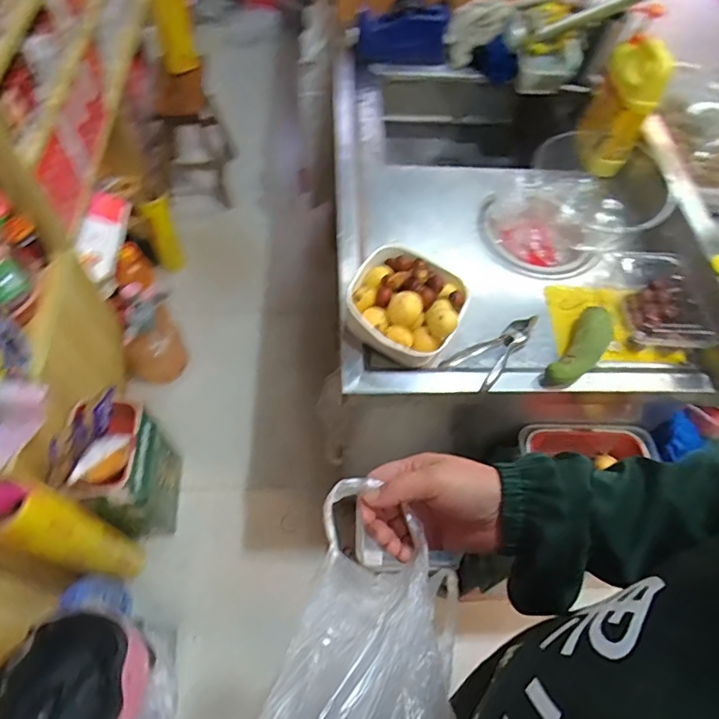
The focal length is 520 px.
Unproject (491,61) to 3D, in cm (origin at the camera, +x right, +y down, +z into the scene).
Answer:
(27.3, -61.6, 108.0)

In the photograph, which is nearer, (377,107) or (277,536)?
(377,107)

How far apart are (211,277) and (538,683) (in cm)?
177.2

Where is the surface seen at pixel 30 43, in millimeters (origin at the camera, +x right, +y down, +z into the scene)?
(-684, -657, 1085)

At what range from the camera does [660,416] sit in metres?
0.906

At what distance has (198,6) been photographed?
219.5cm

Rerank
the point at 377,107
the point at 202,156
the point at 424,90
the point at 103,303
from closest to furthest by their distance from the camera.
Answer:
the point at 377,107, the point at 424,90, the point at 103,303, the point at 202,156

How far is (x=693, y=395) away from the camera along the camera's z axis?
79.8 cm

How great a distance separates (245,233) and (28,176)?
2.991 ft

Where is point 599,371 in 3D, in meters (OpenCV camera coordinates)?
(0.356, 0.017, 0.773)

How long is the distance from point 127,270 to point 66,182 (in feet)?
0.884

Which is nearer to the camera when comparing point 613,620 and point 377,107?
point 613,620

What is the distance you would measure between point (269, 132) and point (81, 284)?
1186mm

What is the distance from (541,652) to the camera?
0.278 meters

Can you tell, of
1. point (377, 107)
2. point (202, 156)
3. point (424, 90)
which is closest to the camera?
point (377, 107)

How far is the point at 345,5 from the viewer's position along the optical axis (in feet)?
3.595

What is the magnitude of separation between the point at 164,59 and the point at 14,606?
1522mm

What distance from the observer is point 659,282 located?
798mm

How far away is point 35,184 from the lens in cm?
106.9

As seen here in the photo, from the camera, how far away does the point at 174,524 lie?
1350mm

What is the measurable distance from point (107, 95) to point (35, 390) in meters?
0.888

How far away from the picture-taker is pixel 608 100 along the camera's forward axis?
890 mm

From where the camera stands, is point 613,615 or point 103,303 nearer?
point 613,615
